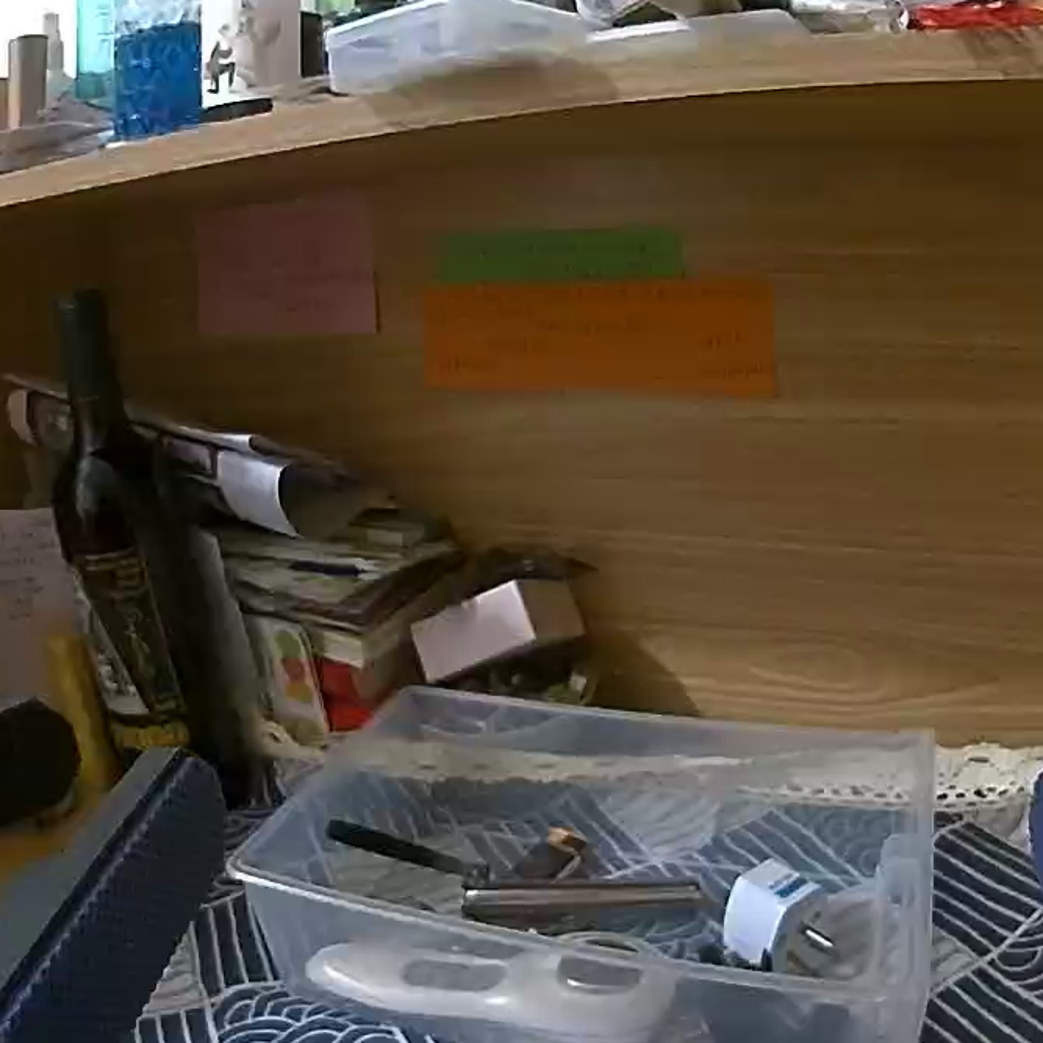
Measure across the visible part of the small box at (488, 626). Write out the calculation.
Actual size ≈ 9.2 cm
Edge pixels: (417, 650), (573, 599)
Size in pixels = √((573 - 417)² + (650 - 599)²) = 164 px
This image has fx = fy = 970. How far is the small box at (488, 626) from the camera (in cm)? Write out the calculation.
Depth = focal length · actual size / size in pixels = 970 · 9.2 / 164 = 54.4 cm
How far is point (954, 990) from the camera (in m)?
0.335
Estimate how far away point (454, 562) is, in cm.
56.0
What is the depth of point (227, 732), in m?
0.500
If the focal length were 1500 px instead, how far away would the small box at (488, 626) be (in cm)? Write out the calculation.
Depth = focal length · actual size / size in pixels = 1500 · 9.2 / 164 = 84.1 cm
